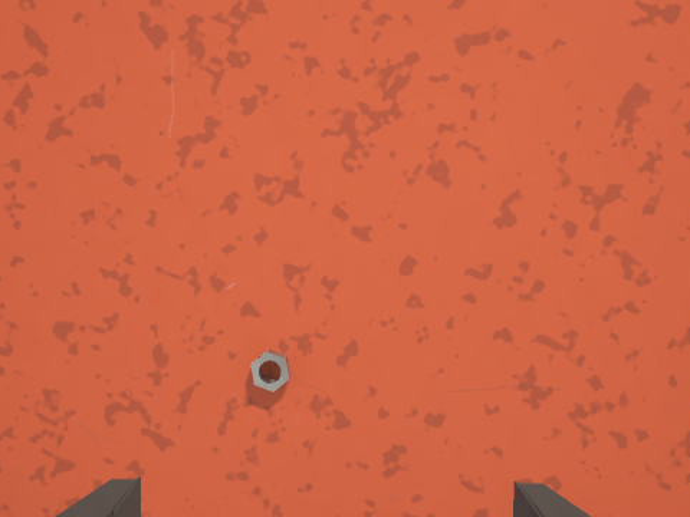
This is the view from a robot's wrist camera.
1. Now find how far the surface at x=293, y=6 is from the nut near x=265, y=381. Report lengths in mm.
137
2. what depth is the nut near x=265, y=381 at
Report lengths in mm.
228
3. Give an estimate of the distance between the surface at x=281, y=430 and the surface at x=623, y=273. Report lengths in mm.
137
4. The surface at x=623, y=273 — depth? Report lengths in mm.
232
